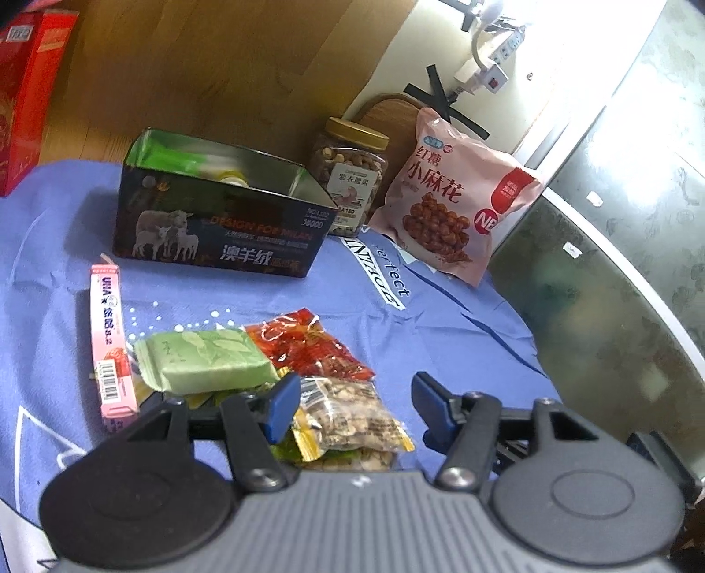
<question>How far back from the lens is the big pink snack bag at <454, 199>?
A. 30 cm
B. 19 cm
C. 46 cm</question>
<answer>C</answer>
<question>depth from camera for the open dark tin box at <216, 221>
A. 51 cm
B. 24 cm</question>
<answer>B</answer>
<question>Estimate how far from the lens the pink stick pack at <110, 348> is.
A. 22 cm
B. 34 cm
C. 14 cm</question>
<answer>C</answer>
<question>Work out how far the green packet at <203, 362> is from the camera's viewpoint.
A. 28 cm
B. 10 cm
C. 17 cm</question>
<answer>C</answer>
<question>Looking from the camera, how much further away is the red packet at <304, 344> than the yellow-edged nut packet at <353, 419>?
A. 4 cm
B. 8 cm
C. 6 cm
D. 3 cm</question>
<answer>C</answer>
